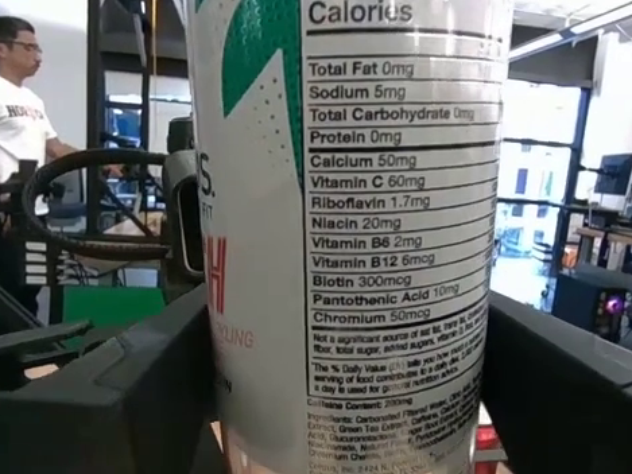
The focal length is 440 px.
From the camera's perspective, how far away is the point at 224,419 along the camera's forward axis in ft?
0.275

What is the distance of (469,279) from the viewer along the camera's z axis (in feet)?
0.244

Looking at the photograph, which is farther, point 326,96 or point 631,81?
point 631,81

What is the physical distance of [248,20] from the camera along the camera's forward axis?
0.204 feet

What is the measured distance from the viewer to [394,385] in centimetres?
7.2

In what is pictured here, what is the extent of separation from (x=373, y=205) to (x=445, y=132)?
0.051ft

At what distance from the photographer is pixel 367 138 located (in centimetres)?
6.2

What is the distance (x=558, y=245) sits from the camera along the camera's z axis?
377.5 cm

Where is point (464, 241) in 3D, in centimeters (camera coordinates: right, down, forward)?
(2.4, 0.1, 7.2)

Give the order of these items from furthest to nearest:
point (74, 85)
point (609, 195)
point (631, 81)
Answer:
point (631, 81) → point (609, 195) → point (74, 85)

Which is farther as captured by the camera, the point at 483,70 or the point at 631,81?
the point at 631,81

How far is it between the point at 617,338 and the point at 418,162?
3642mm

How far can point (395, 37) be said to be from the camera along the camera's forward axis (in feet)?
0.197

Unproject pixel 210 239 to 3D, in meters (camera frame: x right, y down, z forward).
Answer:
(-0.019, 0.000, 0.077)

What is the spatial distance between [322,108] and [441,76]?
0.018 meters

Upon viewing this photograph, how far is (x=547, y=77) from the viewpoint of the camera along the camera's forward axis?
4.340 metres

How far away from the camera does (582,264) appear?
3.420 metres

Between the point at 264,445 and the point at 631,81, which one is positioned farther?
the point at 631,81

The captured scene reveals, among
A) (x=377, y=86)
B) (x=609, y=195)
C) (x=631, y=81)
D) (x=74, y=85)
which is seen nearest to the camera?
(x=377, y=86)

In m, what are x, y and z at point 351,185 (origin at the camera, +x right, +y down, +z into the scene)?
(0.005, -0.008, 0.064)

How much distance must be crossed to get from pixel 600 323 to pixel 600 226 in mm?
791

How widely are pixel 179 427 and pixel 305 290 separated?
0.036 m

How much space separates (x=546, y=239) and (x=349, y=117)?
4.497m
